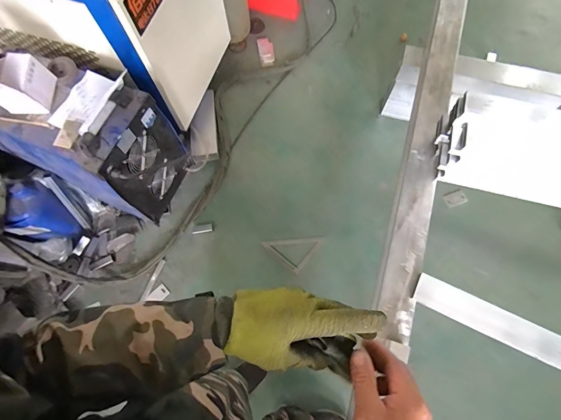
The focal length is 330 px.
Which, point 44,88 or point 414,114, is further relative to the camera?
point 414,114

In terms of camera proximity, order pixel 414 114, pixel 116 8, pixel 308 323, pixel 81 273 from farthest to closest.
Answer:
1. pixel 81 273
2. pixel 414 114
3. pixel 116 8
4. pixel 308 323

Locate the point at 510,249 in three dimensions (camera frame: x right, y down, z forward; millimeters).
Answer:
(903, 155, 1303)

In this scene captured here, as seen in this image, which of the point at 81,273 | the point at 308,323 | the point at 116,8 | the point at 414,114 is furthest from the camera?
the point at 81,273

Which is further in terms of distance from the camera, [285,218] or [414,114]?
[285,218]

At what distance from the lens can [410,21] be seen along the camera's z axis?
181.8 centimetres

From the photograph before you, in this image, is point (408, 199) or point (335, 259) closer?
point (408, 199)

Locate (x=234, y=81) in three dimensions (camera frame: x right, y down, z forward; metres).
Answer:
(-0.227, -0.639, 1.646)

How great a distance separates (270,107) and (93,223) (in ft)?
3.143

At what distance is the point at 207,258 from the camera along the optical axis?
138.7 centimetres

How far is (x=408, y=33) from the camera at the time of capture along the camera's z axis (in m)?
1.798

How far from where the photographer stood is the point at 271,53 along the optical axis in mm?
1708

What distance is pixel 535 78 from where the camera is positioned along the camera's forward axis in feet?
4.109

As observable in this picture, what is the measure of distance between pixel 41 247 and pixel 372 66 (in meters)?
1.729

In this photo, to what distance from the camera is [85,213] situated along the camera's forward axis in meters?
1.394

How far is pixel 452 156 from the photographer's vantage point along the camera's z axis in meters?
0.946

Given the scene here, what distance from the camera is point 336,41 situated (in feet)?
5.719

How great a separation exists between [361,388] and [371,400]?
14 mm

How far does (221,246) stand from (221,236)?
42mm

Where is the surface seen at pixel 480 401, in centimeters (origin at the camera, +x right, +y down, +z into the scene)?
(74.8, 71.8, 124.0)

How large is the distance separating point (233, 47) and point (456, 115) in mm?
1202

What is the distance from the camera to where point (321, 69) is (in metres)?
1.689

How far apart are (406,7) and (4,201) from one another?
2.117 metres
